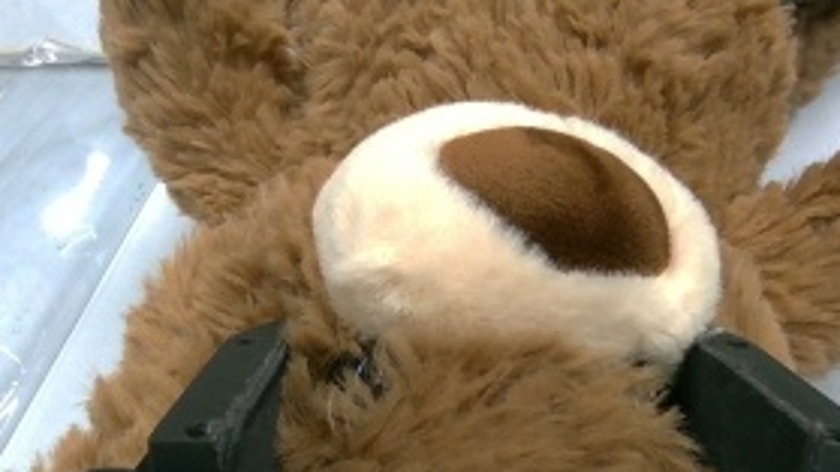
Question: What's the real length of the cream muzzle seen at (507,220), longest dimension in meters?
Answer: approx. 0.06 m

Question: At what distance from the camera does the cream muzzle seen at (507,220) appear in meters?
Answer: approx. 0.09 m

